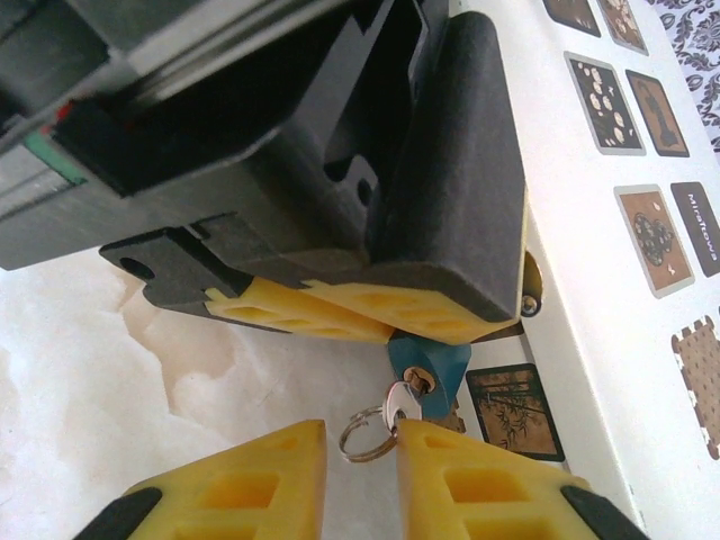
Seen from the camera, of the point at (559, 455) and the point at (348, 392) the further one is the point at (348, 392).
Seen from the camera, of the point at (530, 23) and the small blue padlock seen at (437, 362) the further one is the point at (530, 23).
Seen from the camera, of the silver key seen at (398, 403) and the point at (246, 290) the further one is the silver key seen at (398, 403).
